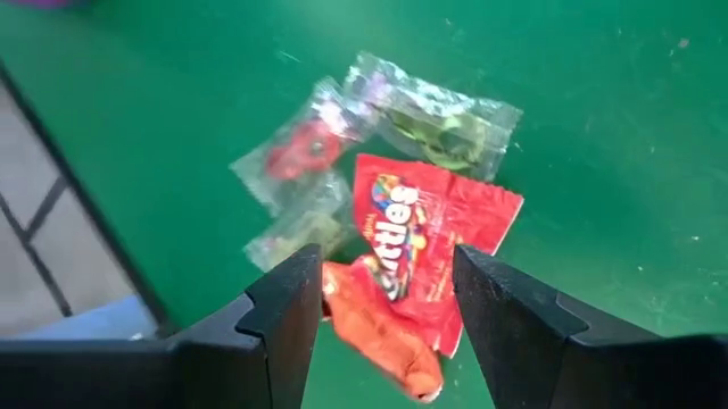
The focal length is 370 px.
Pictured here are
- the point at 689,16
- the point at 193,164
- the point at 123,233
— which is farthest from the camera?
the point at 123,233

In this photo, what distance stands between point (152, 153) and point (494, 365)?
0.241 meters

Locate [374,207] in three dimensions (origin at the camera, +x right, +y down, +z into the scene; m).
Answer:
(0.006, 0.002, 0.170)

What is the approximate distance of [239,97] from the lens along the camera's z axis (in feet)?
0.689

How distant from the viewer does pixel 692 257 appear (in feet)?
0.456

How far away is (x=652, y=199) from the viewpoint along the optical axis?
0.465 feet

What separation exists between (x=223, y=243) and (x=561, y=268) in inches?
7.24

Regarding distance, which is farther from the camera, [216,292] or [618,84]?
[216,292]

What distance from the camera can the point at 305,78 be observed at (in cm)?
19.3

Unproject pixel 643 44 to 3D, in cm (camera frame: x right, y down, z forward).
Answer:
(10.6, -5.9, 13.7)

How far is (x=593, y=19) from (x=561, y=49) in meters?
0.015

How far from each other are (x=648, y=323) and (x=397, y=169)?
0.119 metres

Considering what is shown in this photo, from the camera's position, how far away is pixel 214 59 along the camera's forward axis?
21.3cm

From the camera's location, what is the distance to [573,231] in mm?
154

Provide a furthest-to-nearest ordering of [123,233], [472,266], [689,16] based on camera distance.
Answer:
[123,233]
[689,16]
[472,266]

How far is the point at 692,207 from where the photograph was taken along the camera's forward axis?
13.7cm

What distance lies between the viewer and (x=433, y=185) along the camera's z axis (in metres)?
0.162

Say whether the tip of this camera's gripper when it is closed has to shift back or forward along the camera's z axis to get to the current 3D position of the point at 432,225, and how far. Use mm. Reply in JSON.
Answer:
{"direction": "forward", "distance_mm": 53}

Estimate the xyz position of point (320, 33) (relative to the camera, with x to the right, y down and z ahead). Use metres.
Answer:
(-0.021, -0.086, 0.186)

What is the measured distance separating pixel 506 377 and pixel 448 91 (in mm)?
124

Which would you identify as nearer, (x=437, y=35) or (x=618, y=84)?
(x=618, y=84)

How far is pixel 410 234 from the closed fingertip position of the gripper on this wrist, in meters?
0.056

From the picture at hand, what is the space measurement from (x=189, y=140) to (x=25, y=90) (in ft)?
0.584

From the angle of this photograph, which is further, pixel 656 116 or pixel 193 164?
pixel 193 164

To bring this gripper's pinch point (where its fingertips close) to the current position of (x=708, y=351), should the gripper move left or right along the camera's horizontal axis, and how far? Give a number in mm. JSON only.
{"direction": "right", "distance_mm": 24}

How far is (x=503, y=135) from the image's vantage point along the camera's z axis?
0.519ft

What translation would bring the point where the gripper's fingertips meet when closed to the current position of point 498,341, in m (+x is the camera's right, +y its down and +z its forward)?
(0.019, 0.011, -0.030)
